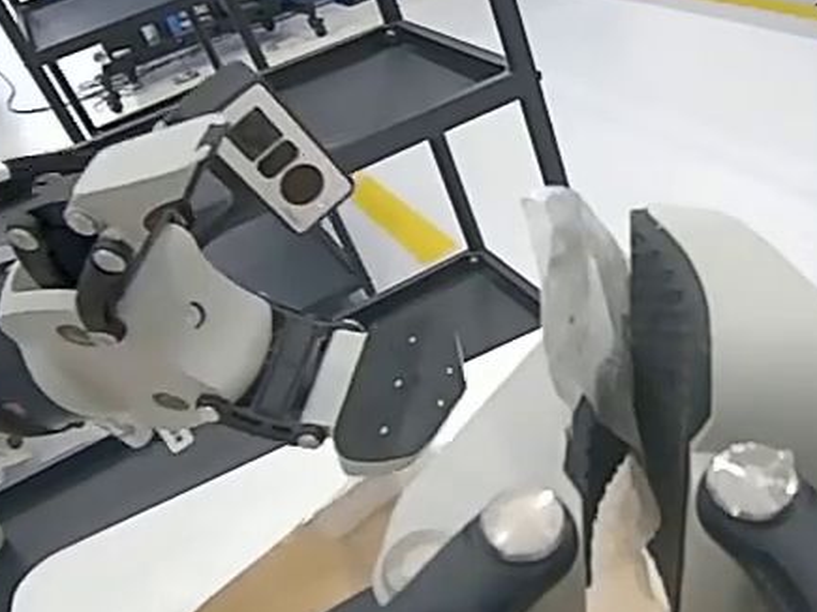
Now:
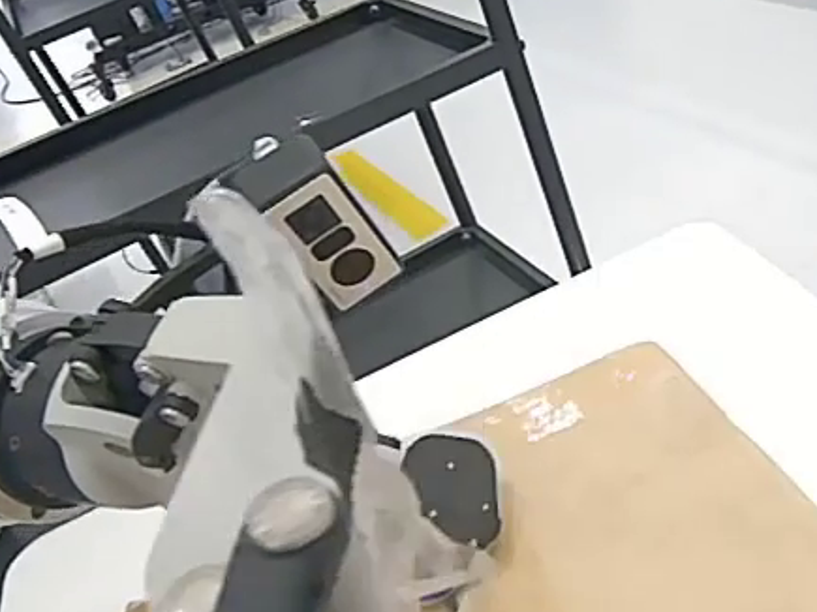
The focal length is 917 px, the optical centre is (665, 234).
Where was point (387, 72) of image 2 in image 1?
[403, 97]
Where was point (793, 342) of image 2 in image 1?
hidden
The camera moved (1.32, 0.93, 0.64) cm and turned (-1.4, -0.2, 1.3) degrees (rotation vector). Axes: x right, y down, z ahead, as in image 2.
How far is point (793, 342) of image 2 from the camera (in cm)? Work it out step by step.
In image 1: hidden, so can't triangulate
Depth by eye ~ 62.6 cm
